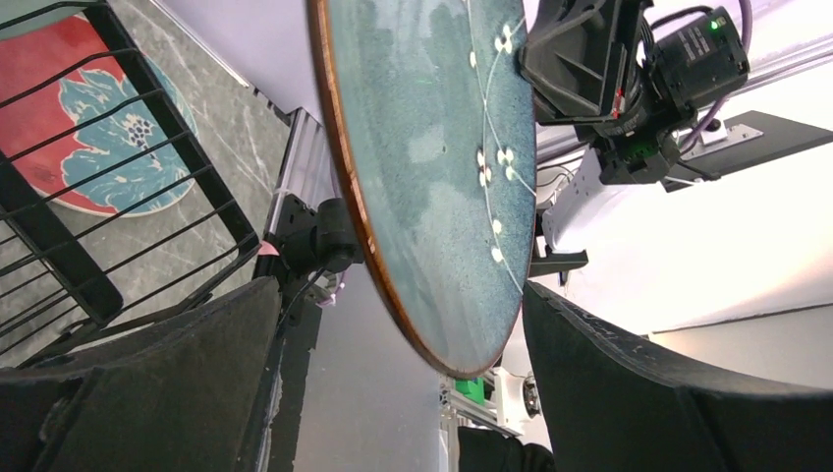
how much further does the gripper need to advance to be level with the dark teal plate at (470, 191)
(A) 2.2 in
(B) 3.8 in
(A) 2.2 in
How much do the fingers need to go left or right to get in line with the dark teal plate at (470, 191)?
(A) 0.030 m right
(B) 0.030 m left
(A) 0.030 m right
